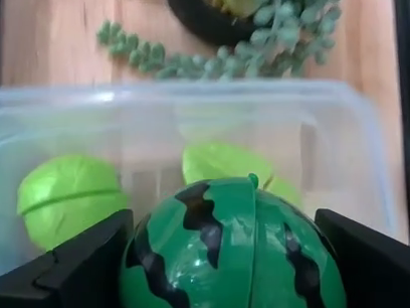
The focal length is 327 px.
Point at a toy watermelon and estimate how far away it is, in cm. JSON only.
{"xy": [231, 263], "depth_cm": 7.1}
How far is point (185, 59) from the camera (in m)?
0.203
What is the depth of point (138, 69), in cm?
20.4
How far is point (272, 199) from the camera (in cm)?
8.4
